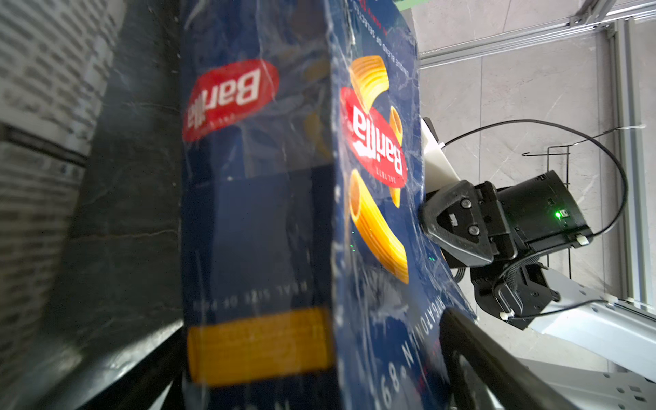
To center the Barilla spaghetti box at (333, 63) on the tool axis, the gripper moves 0.002 m right and 0.090 m up.
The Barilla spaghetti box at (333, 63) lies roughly 0.090 m from the fingertips.
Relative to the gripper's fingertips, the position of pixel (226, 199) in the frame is higher.
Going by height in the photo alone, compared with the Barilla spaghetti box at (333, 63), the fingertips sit lower.
